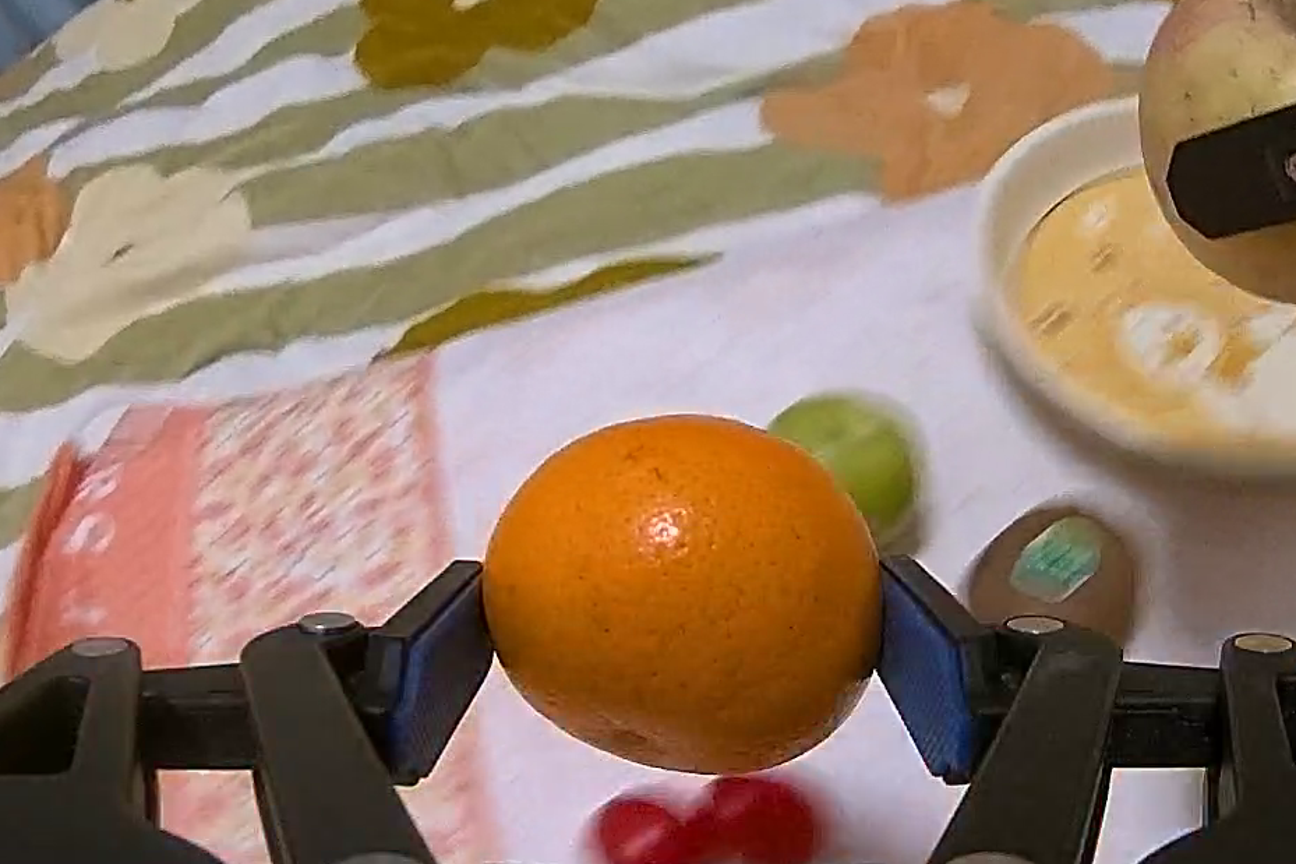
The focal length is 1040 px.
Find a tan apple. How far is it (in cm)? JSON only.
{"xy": [1261, 41], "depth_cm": 16.1}
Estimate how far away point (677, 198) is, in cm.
74.4
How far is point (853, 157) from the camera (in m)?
0.748
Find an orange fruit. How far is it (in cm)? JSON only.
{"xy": [681, 582], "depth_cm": 12.4}
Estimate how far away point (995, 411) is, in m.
0.359
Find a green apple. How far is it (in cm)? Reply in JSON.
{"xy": [858, 437], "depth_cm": 30.8}
